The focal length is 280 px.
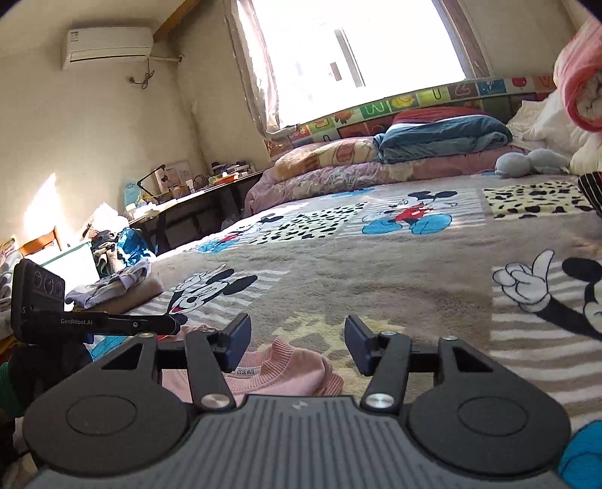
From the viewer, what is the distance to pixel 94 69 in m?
1.397

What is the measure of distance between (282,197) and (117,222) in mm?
990

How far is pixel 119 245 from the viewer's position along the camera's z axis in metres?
1.254

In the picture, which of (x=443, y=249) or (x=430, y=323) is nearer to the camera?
(x=430, y=323)

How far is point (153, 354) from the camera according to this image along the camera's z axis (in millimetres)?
73

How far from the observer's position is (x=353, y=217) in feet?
2.204

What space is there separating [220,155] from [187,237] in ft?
2.381

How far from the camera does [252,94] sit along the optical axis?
5.185ft

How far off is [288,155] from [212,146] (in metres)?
1.045

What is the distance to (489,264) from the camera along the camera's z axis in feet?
0.899

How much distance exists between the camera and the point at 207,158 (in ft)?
7.450

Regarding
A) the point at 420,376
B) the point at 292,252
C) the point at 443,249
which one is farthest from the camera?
the point at 292,252

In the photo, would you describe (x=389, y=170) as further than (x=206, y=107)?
No

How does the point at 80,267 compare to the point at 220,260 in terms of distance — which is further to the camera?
the point at 80,267

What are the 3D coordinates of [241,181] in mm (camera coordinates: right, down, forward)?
(-385, -497, 1868)

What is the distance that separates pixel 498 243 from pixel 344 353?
265 mm

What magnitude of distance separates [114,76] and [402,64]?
213.4 cm

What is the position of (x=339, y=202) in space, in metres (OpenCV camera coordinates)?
(0.144, -0.174, 0.936)

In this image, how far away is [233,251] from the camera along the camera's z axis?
0.721m

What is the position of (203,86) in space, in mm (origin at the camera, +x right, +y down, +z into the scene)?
(-786, -1401, 1954)

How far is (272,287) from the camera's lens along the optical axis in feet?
1.355

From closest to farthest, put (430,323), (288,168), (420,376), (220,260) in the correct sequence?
(420,376) → (430,323) → (220,260) → (288,168)

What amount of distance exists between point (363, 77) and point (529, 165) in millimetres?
1220
